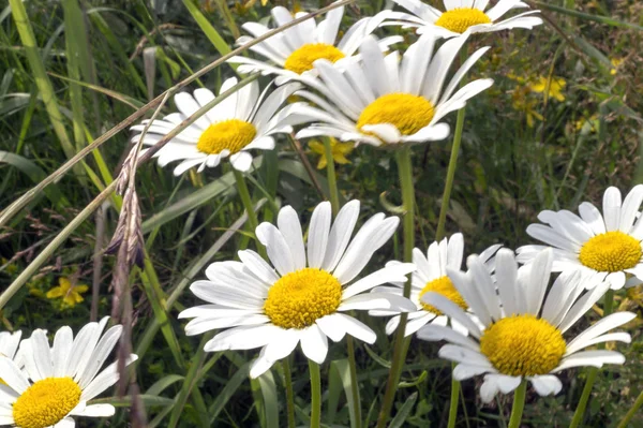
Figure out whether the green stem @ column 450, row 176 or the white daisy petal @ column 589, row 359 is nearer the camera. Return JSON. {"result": "white daisy petal"}
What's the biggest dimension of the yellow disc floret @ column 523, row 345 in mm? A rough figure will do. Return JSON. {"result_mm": 17}
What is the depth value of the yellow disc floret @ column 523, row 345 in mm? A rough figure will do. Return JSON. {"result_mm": 252}
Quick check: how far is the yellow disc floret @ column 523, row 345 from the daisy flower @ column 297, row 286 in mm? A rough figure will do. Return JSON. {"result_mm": 53}
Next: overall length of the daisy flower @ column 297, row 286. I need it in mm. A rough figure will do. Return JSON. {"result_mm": 50}
